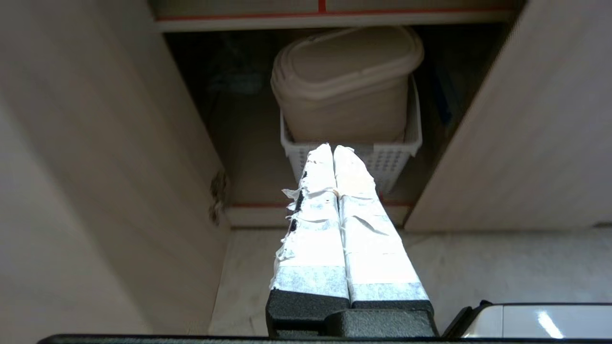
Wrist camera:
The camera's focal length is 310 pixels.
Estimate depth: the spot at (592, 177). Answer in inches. 20.0
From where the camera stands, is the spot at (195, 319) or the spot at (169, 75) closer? spot at (169, 75)
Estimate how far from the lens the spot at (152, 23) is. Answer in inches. 15.5
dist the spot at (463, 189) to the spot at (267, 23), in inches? 16.8
